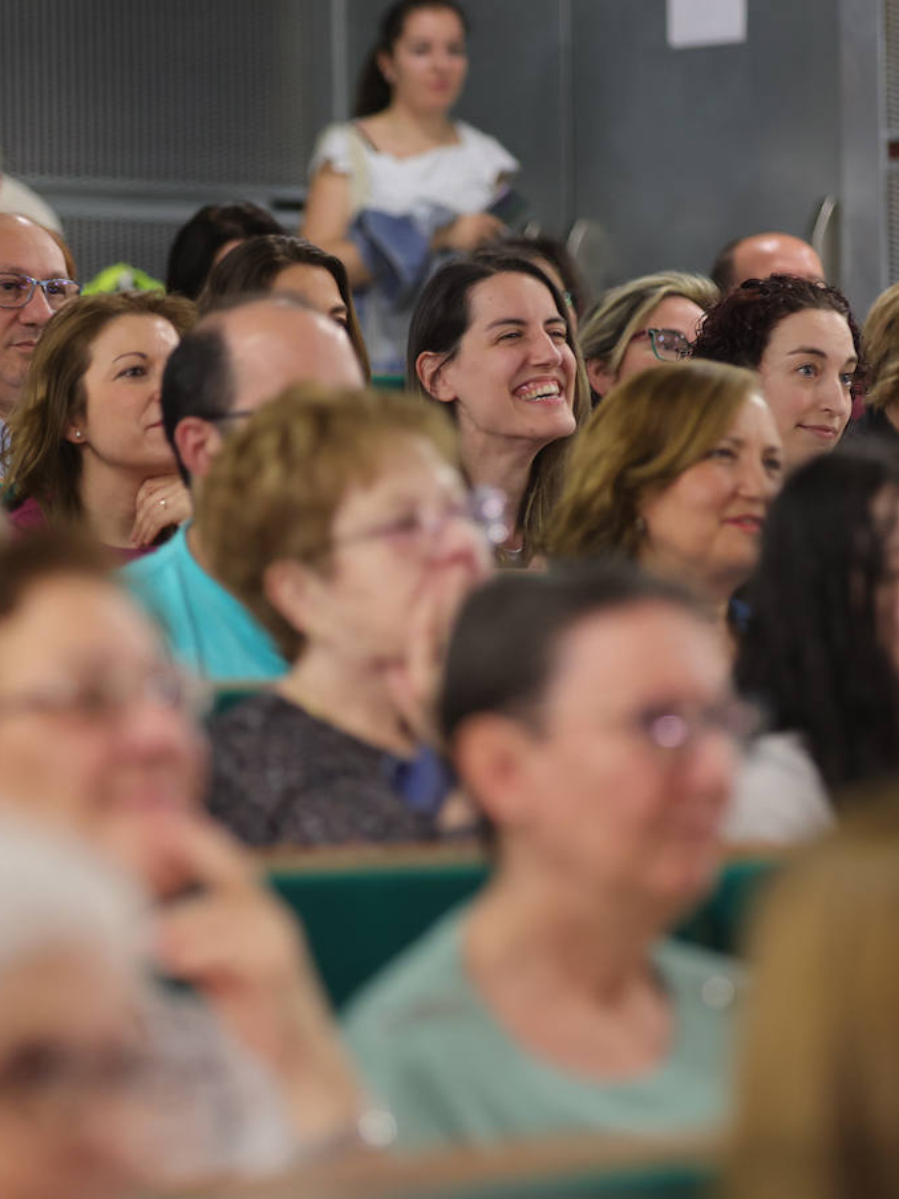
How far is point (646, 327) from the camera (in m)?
8.83
